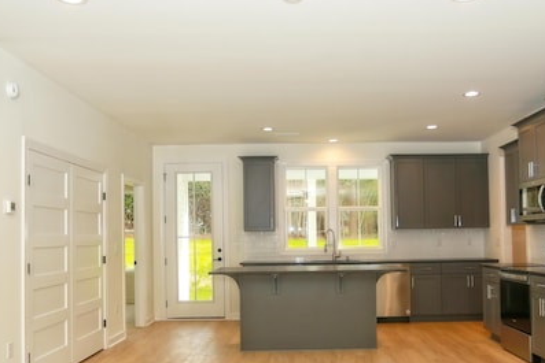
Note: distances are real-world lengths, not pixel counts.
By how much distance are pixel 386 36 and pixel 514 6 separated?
0.85 meters

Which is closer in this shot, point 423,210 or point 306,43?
point 306,43

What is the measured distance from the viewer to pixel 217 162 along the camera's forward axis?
304 inches

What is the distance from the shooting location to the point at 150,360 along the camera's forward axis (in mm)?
5111

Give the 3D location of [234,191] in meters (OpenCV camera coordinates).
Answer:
(-0.57, 0.16, 7.65)

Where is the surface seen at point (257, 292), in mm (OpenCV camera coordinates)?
(-157, 1211, 5392)

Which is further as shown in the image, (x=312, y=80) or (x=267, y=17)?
(x=312, y=80)

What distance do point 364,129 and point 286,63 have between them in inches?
109

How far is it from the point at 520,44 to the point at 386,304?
4.26 metres

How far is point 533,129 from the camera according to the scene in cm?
501

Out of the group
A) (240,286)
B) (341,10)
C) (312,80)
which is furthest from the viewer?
(240,286)

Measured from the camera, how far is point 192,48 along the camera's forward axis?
3848 millimetres

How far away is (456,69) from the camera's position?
4.27 meters

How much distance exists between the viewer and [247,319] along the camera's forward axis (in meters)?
5.40

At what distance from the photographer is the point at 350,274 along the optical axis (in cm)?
531

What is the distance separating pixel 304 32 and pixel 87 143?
289 cm

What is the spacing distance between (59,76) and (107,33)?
119cm

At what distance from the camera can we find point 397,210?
7.29 meters

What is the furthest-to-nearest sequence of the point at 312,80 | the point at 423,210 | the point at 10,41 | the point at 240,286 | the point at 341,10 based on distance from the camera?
the point at 423,210 > the point at 240,286 > the point at 312,80 > the point at 10,41 > the point at 341,10

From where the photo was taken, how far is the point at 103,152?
19.0ft

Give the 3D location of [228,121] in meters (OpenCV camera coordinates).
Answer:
(-0.52, -0.72, 6.19)

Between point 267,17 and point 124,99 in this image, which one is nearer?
point 267,17

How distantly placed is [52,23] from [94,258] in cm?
275
